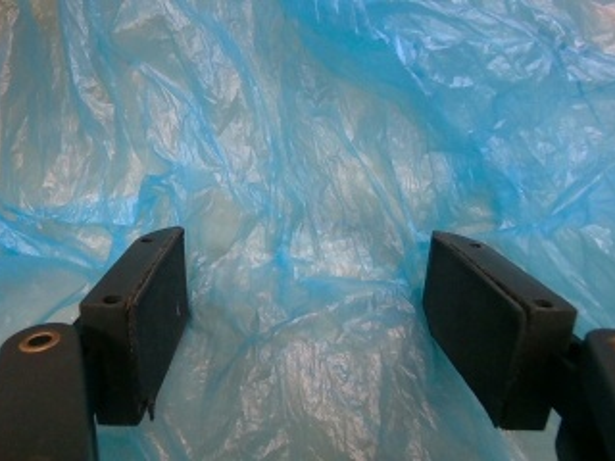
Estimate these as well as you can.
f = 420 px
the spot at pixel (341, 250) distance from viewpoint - 4.7 in.
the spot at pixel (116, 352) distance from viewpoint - 2.5 in.
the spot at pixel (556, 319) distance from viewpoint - 2.7 in.
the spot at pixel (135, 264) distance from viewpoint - 2.9 in.
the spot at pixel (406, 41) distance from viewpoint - 6.2 in.
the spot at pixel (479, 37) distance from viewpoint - 6.5 in.
